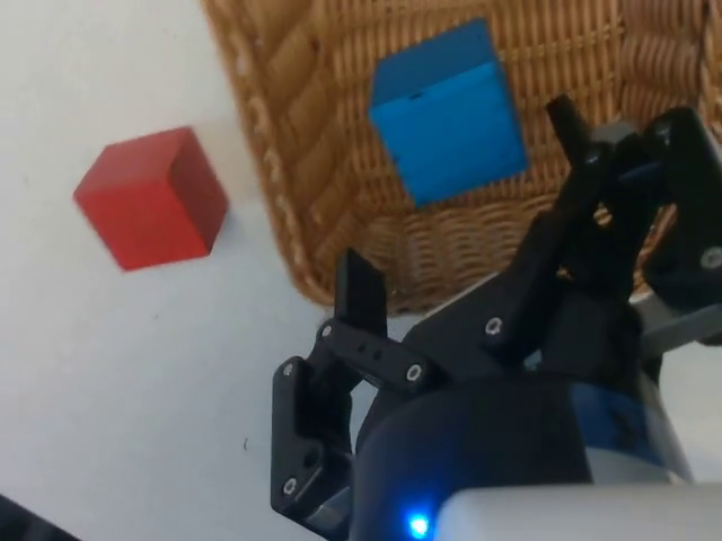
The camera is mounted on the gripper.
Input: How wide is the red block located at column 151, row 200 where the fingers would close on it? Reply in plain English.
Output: Best guess: 6.6cm.
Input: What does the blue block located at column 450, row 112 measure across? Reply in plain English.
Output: Something like 5.2cm.
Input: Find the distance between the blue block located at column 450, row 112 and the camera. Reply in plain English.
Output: 26.3cm, roughly.
